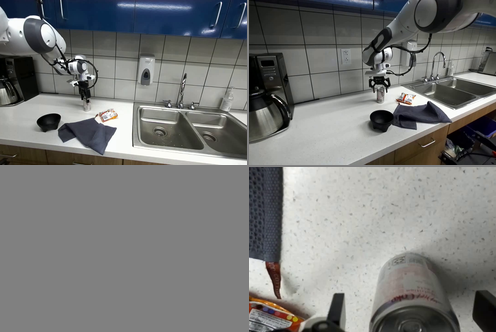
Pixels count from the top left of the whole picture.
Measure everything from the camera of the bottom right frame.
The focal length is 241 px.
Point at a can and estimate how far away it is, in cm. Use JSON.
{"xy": [411, 290], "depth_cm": 14.6}
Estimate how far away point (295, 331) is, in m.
0.251
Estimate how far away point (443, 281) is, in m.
0.227
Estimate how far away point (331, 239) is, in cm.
22.6
